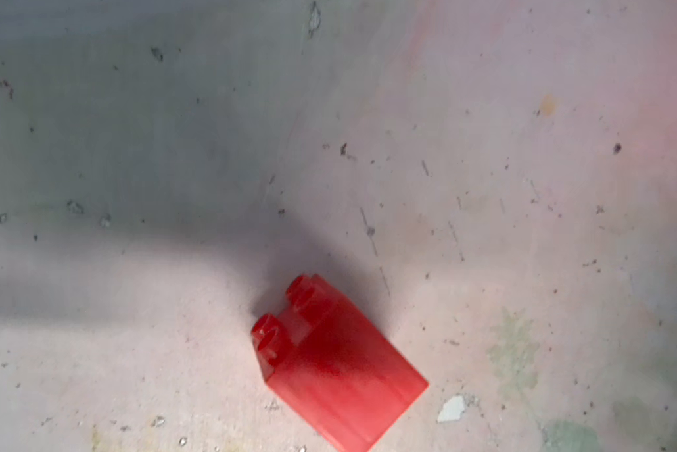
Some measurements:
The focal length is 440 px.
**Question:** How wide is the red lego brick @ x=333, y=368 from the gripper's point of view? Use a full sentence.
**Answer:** To fit around the red lego brick @ x=333, y=368, the fingers should spread 3.1 cm.

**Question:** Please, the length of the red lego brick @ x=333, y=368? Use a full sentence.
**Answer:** Taking its longest dimension, the red lego brick @ x=333, y=368 measures about 4.5 cm.

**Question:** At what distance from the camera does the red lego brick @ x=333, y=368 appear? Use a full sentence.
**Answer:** The depth of the red lego brick @ x=333, y=368 is 12.3 cm.

